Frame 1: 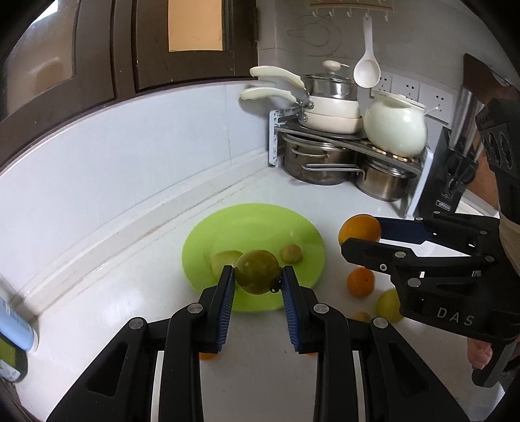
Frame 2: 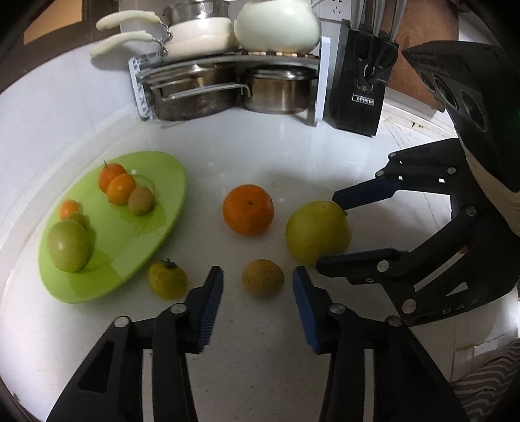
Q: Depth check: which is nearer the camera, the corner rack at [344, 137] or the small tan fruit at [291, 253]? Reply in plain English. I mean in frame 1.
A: The closer one is the small tan fruit.
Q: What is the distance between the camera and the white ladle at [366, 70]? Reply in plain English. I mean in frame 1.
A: I'd estimate 323 mm.
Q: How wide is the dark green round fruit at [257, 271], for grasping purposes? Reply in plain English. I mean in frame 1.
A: It's about 27 mm across.
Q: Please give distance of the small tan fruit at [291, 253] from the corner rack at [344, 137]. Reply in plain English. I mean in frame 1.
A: I get 301 mm.
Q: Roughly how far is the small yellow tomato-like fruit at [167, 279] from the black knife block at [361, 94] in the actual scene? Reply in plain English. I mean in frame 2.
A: Close to 382 mm.
